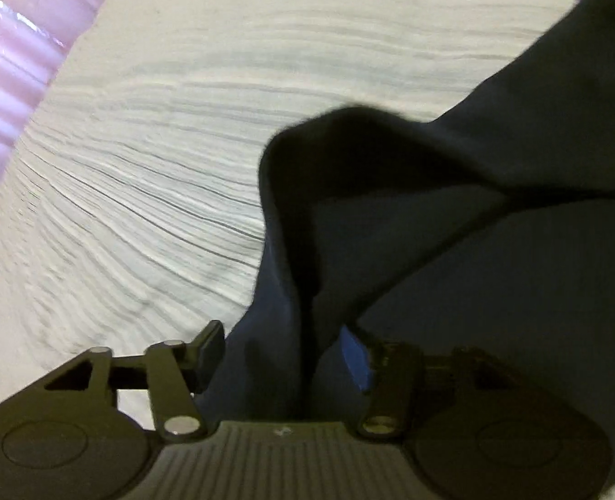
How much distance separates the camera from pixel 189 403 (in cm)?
6.7

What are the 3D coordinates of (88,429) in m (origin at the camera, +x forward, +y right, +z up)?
(0.048, -0.041, -0.035)

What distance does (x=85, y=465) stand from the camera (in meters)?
0.04

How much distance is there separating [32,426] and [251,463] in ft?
0.15

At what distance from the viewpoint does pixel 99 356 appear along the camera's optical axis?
0.266 ft

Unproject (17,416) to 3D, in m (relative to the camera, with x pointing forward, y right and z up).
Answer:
(0.044, -0.059, -0.035)

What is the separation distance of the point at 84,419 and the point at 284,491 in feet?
0.14

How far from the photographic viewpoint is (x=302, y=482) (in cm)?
4.6

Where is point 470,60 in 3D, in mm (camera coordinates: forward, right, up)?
(175, 108, 121)

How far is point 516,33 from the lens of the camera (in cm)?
16.4

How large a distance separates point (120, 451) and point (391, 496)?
0.05 m

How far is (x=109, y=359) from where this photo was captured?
0.264 feet

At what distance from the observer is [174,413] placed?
0.06 metres

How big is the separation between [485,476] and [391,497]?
1.7cm

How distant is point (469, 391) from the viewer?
0.07m

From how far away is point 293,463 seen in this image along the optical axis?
1.99 inches
